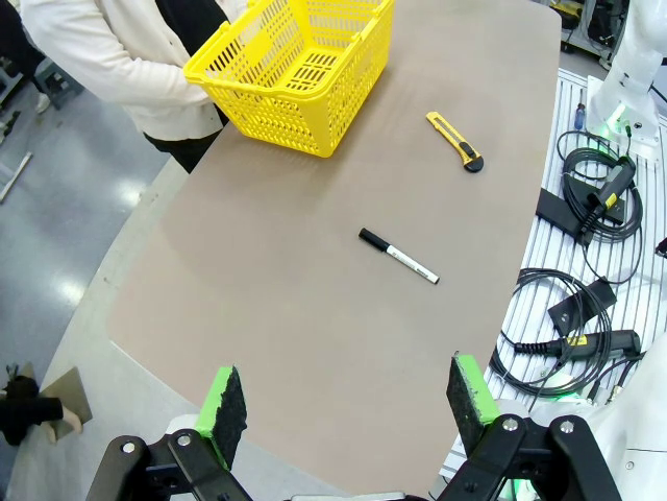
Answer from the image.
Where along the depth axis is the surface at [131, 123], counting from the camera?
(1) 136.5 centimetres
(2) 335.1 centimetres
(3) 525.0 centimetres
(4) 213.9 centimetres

(4)

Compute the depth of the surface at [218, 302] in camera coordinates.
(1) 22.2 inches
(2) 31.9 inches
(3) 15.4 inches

(1)

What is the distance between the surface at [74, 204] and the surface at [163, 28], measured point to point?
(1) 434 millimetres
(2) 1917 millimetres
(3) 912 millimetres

(2)

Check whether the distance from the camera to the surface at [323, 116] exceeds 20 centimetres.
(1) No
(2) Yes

(2)

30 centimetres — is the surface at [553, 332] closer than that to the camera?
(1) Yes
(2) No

(2)

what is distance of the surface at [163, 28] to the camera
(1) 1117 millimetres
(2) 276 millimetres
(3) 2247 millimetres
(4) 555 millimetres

(4)

